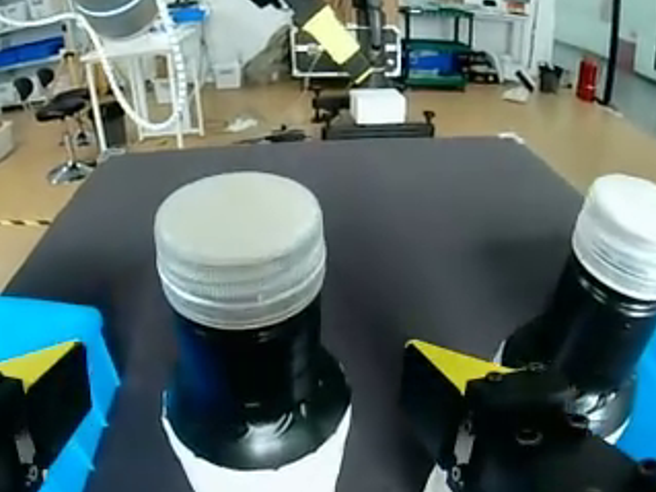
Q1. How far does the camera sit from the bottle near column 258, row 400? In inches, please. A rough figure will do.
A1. Somewhere near 4 inches.

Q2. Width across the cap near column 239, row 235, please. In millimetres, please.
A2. About 36 millimetres.

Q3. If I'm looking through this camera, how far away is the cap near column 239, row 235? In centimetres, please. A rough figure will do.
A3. 9 centimetres.

